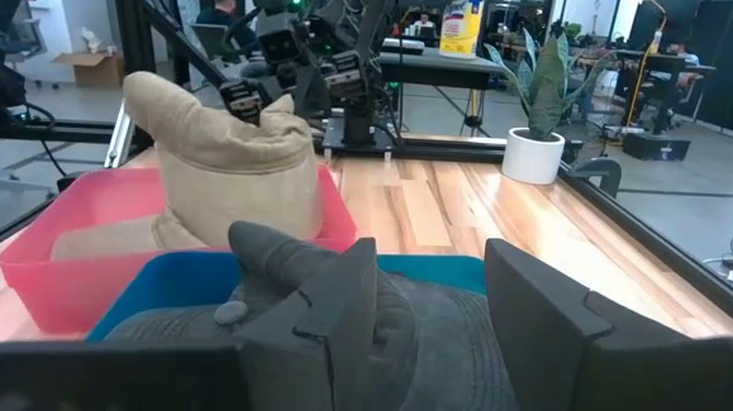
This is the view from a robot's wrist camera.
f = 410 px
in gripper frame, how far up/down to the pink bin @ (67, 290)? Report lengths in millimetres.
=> 125 down
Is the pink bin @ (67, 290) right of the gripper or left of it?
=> left
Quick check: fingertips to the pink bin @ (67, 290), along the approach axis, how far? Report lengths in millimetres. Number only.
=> 162
